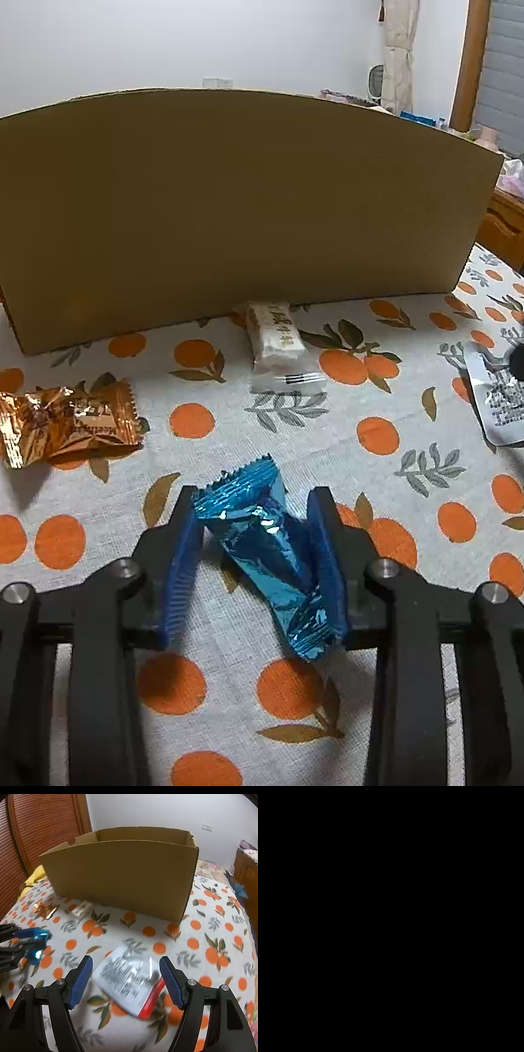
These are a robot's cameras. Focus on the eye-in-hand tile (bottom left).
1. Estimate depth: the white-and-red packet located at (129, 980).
0.128 metres.
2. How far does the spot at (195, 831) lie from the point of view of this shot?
1.255 metres.
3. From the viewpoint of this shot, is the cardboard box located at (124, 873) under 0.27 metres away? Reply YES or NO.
YES.
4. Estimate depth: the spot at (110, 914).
0.215 metres.
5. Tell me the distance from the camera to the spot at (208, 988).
0.067 metres.
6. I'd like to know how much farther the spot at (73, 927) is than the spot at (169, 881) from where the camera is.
0.062 metres.
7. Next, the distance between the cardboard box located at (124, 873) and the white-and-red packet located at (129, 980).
0.136 metres.
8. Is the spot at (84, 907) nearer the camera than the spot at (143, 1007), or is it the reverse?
The spot at (143, 1007).
